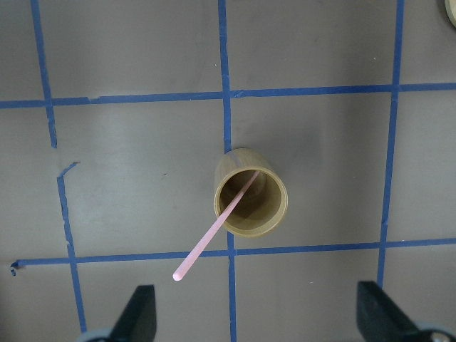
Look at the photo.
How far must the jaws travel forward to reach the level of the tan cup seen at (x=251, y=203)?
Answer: 11.8 inches.
